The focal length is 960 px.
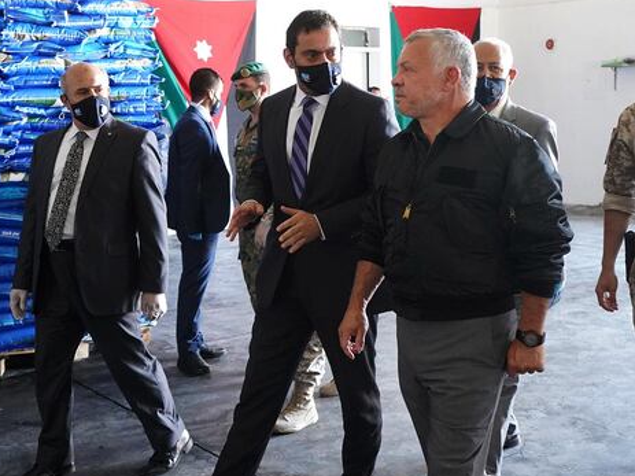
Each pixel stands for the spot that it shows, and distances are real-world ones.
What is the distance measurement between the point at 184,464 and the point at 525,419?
1.69 metres

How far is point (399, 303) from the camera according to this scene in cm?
266

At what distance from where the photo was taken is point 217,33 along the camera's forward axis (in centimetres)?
1140

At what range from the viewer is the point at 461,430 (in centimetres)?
254

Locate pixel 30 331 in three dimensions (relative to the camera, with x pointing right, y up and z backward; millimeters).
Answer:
(-1681, -547, -5604)

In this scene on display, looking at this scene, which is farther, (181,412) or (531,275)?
(181,412)

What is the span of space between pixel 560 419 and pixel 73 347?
2346 millimetres

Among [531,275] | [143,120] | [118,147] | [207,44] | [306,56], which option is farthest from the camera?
[207,44]

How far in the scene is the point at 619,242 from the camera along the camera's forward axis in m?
3.42

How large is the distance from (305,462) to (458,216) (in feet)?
6.50

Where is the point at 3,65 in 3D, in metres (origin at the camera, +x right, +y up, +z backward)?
(-1.75, 0.96, -5.34)

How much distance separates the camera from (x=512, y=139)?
2.55 meters

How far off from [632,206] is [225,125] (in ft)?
28.0

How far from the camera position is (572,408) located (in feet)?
15.9

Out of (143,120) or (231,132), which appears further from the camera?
(231,132)

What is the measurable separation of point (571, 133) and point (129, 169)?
1076 cm

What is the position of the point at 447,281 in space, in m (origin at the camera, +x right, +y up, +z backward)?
(0.34, -0.12, -2.52)

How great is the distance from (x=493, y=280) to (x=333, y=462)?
1.87 metres

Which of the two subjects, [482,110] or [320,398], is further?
[320,398]

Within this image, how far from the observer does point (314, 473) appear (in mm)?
4005

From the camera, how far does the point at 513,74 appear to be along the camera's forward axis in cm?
392

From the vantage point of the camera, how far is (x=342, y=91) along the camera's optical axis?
3.29 metres

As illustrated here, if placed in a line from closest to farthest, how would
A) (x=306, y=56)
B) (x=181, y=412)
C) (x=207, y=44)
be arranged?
(x=306, y=56) → (x=181, y=412) → (x=207, y=44)
